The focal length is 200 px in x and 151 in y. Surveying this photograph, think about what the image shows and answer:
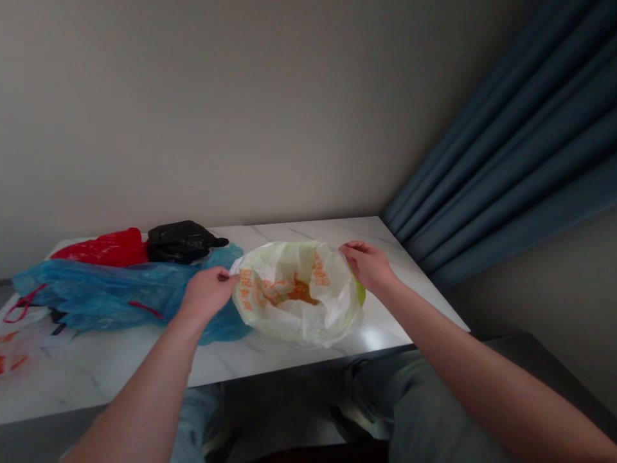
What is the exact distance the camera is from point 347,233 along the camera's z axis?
84.7cm

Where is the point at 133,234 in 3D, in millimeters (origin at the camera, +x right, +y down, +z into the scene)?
(-542, 10, 607)

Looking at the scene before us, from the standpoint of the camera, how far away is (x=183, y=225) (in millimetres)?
611

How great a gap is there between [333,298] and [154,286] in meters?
0.425

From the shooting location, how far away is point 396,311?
0.314m

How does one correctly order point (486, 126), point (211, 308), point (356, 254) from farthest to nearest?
point (486, 126) → point (356, 254) → point (211, 308)

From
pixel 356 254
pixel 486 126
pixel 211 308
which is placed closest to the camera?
pixel 211 308

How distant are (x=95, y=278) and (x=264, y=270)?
1.187 ft

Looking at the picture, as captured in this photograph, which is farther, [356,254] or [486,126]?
[486,126]

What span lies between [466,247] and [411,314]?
43.6 centimetres

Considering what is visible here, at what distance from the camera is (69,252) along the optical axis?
500 millimetres

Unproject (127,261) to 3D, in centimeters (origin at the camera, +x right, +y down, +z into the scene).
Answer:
(-49.1, 10.6, 52.8)

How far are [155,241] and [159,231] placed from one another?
4.1 cm

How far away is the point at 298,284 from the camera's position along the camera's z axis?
1.849 ft

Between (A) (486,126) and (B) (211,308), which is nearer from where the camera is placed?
(B) (211,308)

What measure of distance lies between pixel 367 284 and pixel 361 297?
6.0 cm

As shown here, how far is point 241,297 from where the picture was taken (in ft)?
1.197

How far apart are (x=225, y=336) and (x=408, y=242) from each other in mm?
711

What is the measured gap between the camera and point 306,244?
46.9cm

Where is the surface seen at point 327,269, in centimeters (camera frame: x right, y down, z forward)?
(3.7, 10.2, 40.6)

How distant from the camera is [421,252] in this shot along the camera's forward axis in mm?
740

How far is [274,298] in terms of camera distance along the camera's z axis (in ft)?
1.556
